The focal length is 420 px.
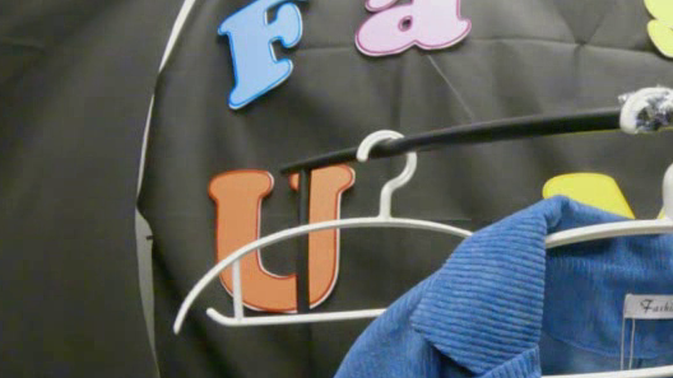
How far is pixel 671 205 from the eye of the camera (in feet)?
0.509

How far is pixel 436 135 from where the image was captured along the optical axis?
11.88 inches

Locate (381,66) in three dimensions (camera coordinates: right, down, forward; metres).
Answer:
(0.065, -0.247, 0.702)

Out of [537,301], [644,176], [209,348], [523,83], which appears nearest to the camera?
[537,301]

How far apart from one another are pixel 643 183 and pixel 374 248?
0.449m

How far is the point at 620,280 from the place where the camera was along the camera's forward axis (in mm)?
161

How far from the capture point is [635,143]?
20.33 inches

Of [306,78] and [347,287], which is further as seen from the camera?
[306,78]

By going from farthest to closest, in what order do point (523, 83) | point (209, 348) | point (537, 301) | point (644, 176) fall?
point (209, 348)
point (523, 83)
point (644, 176)
point (537, 301)

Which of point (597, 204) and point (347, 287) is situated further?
point (347, 287)

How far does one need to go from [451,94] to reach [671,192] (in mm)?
517

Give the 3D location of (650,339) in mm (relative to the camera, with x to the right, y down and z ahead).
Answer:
(156, 86, 148)

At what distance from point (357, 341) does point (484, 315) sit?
0.075m

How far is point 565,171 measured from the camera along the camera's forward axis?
55.2 centimetres

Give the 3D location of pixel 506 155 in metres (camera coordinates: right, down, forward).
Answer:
(0.257, -0.064, 0.589)

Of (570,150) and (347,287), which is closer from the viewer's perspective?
(570,150)

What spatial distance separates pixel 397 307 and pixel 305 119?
59.2 cm

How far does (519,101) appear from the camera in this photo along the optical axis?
1.966 ft

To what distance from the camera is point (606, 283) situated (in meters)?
0.162

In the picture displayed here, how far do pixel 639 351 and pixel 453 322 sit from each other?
0.106m

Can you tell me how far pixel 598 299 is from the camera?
16.1 cm

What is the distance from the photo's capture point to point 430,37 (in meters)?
0.676

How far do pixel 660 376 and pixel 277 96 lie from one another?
2.500 feet
